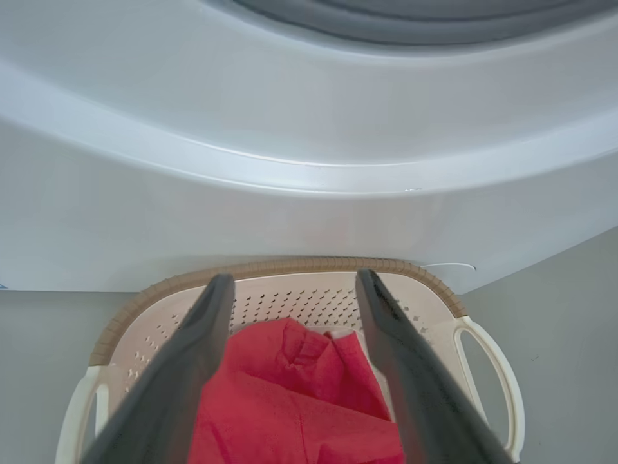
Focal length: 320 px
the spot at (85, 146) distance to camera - 0.135 m
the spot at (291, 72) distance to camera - 0.136 m
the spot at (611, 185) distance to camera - 0.221 m
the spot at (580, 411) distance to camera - 0.415 m
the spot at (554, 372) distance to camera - 0.431 m
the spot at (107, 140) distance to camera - 0.139 m
